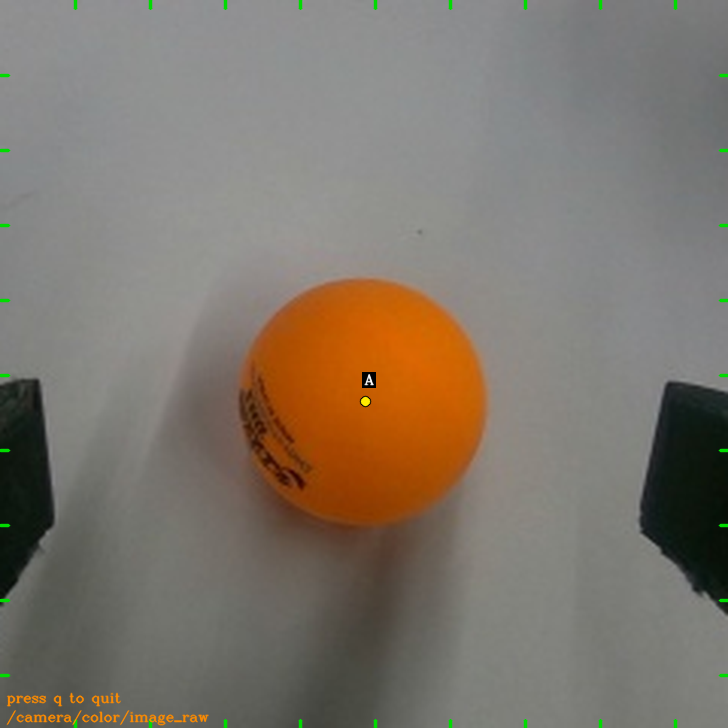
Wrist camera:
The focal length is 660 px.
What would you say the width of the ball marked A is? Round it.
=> I'd estimate 4 centimetres.
